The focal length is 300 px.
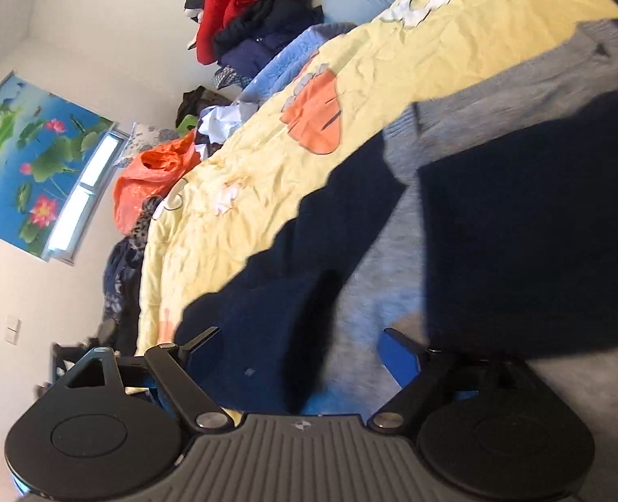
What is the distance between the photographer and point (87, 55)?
1.690 metres

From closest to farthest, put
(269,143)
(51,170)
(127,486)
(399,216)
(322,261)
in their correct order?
1. (127,486)
2. (399,216)
3. (322,261)
4. (269,143)
5. (51,170)

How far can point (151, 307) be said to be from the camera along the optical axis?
0.501 m

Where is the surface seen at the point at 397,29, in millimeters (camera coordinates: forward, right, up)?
(247, 95, 236)

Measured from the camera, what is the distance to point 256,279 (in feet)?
0.858

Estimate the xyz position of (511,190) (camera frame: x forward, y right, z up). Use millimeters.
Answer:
(112, 92, 28)

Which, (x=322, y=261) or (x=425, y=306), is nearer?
(x=425, y=306)

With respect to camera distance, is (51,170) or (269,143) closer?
(269,143)

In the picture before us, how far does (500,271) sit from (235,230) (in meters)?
0.282

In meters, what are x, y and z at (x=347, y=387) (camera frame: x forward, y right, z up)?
(0.151, 0.021, -0.074)

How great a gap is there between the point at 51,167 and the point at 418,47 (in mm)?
2402

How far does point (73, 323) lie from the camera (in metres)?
1.491

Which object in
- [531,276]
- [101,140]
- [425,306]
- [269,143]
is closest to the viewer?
[531,276]

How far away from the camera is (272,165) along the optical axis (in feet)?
1.091

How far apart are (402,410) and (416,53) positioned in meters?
0.273

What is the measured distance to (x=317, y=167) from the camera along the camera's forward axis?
0.869 ft

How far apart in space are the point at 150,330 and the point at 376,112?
503 millimetres

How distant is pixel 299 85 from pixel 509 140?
0.337 m

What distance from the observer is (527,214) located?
103 millimetres

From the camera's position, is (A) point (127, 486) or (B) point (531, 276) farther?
(B) point (531, 276)

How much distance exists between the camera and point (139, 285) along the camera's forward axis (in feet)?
1.997

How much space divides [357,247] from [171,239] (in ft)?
1.442

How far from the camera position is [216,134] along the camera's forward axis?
23.94 inches
